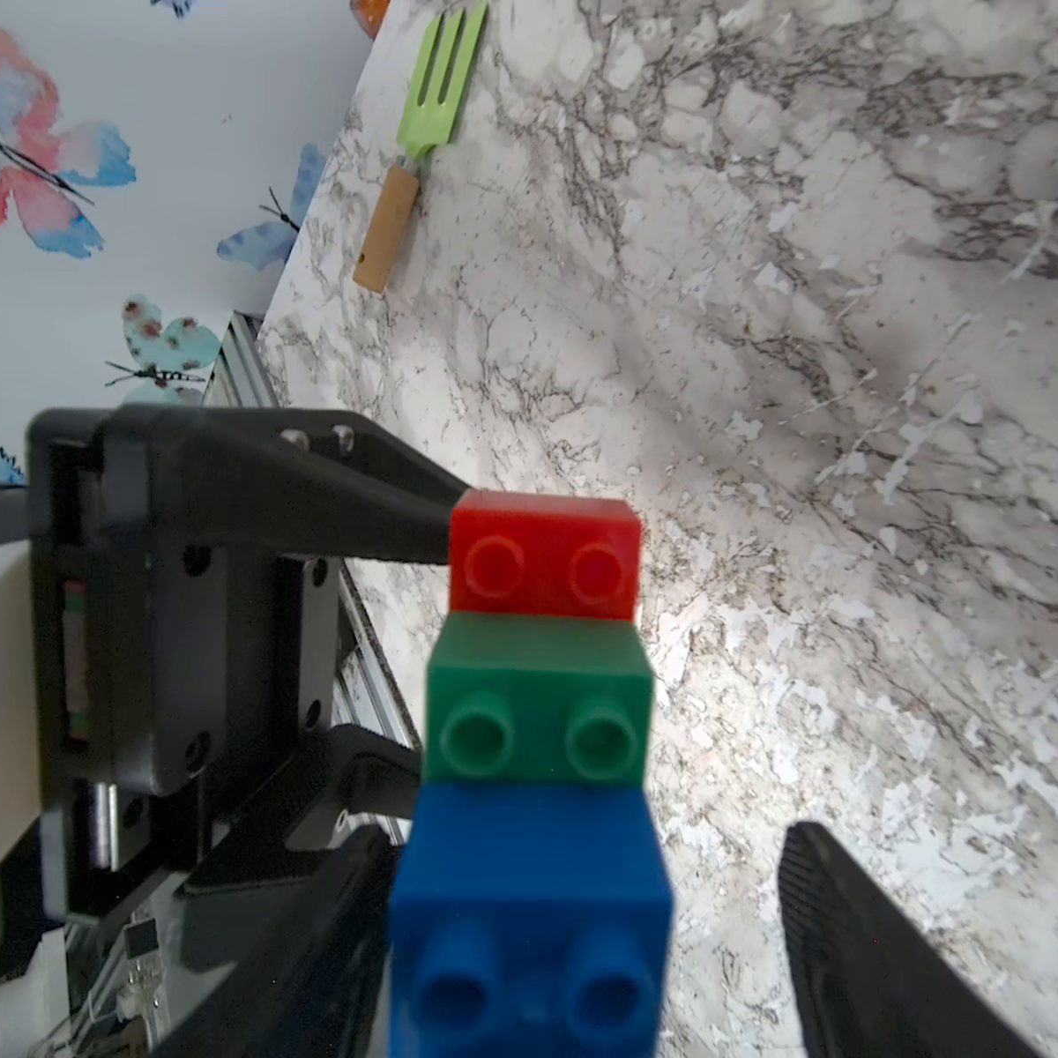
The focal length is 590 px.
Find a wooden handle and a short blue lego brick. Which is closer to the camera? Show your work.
Wooden handle: at (386, 229), depth ≈ 42.2 cm
Short blue lego brick: at (533, 890), depth ≈ 6.7 cm
Comparison: 6.7 < 42.2
Answer: short blue lego brick
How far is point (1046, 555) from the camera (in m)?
0.19
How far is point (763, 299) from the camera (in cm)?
25.4
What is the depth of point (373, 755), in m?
0.17
